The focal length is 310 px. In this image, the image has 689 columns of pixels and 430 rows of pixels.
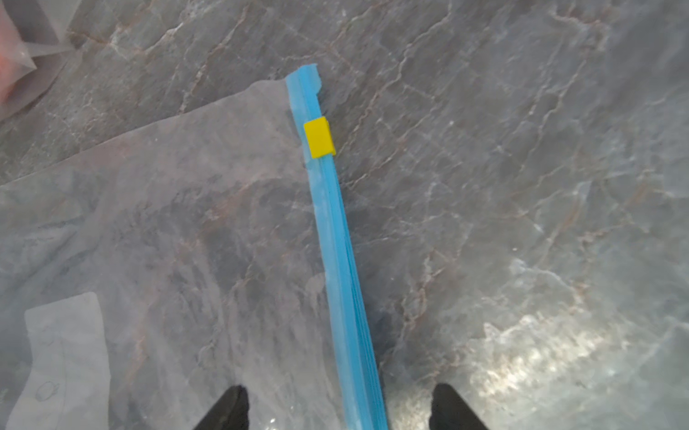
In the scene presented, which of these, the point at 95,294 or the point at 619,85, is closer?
the point at 619,85

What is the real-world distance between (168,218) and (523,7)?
0.169 metres

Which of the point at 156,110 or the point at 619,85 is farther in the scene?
the point at 156,110

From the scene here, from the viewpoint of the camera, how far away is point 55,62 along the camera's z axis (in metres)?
0.158

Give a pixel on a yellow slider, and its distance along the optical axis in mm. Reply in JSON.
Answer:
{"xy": [320, 138], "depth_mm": 127}

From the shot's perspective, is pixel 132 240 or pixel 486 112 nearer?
pixel 486 112

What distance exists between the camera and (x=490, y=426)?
11.7 centimetres

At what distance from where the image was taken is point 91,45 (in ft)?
0.505

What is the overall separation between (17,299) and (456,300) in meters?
0.226

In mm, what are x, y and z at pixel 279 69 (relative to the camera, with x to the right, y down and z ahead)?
(-29, -59, 136)

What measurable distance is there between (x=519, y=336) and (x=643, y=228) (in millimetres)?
54

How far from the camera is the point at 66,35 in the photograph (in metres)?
0.157

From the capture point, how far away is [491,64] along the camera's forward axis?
121mm

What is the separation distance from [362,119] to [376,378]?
10.0 cm

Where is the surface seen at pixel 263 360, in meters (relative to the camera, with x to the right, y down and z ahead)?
(-0.037, 0.061, 0.134)

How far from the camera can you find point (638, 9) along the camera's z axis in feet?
0.370

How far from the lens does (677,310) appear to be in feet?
0.354

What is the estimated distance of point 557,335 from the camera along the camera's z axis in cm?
11.4
